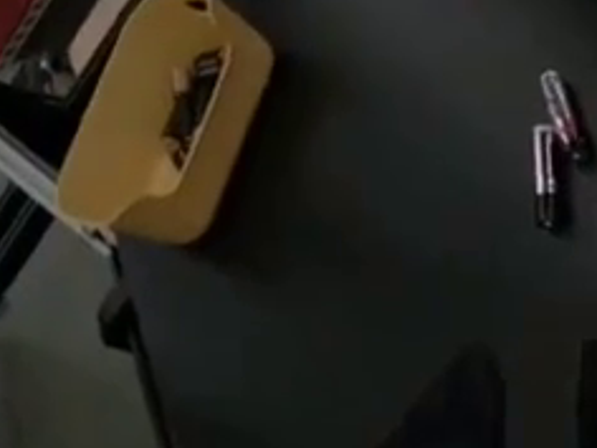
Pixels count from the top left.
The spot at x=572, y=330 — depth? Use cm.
29.6 centimeters
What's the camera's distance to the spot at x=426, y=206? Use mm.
381 millimeters
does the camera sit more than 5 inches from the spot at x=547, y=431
yes
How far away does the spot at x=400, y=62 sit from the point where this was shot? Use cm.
42.9 centimeters
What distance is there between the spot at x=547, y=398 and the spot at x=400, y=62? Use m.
0.205 meters
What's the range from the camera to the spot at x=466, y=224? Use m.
0.357 meters
